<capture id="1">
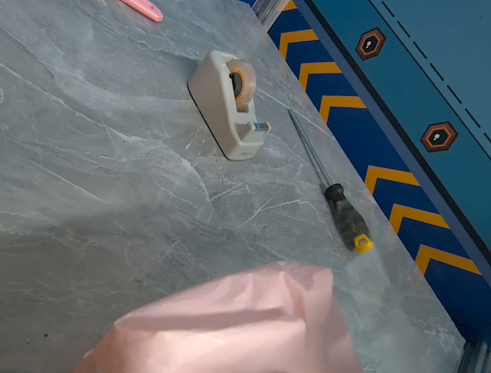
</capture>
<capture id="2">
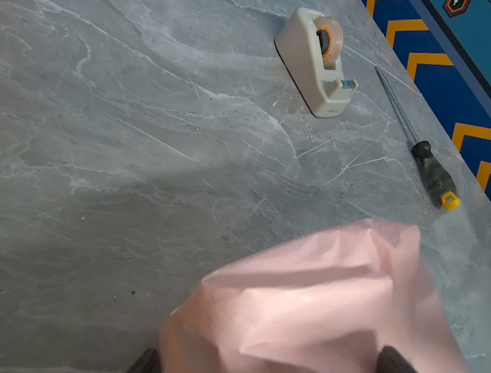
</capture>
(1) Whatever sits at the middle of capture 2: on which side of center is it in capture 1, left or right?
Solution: Left.
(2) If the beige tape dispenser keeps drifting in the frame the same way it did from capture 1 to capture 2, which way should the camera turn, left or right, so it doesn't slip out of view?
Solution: Right.
